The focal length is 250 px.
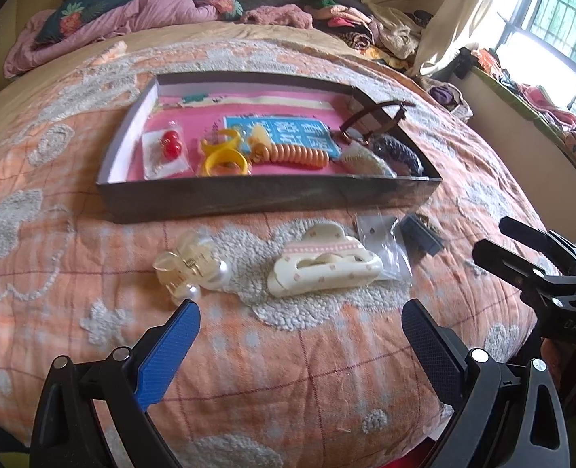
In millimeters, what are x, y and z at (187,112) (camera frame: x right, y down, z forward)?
(-122, -146, 257)

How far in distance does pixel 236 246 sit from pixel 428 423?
0.20 m

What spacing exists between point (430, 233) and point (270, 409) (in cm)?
18.1

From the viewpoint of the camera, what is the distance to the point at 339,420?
0.388 feet

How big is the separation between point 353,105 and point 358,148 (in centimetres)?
15.9

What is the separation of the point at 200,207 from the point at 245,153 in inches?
3.05

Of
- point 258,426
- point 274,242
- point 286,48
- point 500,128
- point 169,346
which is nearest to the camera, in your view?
point 169,346

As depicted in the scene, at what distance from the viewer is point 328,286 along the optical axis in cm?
15.5

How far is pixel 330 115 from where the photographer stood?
0.32 meters

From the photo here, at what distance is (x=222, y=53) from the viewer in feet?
1.50

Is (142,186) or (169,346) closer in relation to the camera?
(169,346)

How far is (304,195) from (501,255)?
144 mm

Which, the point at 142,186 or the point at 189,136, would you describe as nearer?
the point at 142,186

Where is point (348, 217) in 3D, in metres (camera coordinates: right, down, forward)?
(0.052, -0.015, 0.211)

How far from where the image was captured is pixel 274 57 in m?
0.50

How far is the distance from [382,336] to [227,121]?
25.9 centimetres

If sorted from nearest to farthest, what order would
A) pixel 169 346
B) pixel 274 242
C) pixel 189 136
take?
pixel 169 346 < pixel 274 242 < pixel 189 136

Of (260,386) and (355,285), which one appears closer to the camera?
(260,386)

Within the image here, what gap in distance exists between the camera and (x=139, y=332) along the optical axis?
121mm

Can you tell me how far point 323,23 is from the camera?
4.008 feet

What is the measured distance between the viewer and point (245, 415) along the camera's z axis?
0.11m

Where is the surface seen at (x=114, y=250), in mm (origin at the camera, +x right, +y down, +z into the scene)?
(-120, 11, 142)

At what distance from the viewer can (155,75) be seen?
9.67 inches
